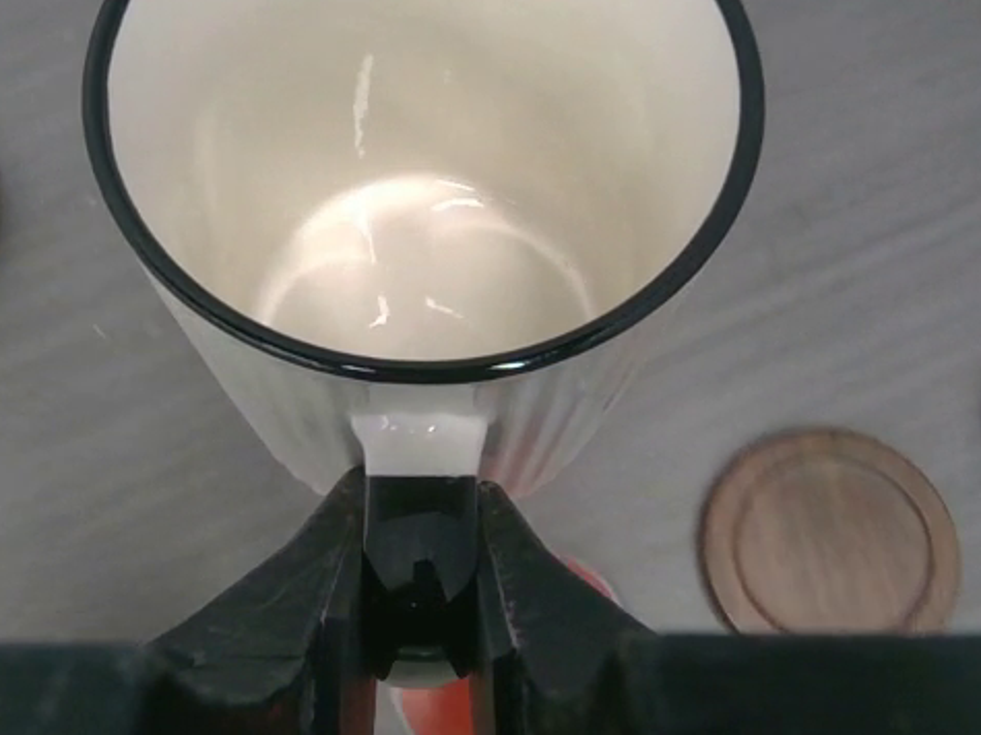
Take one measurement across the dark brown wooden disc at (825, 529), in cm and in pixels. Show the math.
Actual size ≈ 9.0 cm
Edge pixels: (699, 529), (955, 529)
Size in the image = 955 - 699 = 256 px
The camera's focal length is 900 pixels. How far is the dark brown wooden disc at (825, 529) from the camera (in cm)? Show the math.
Depth = focal length × actual size / size in the image = 900 × 9.0 / 256 = 31.6 cm
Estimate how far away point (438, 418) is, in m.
0.115
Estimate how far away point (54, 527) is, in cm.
34.0
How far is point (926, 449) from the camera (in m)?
0.329
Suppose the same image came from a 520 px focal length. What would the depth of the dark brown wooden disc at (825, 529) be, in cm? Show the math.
Depth = focal length × actual size / size in the image = 520 × 9.0 / 256 = 18.3 cm
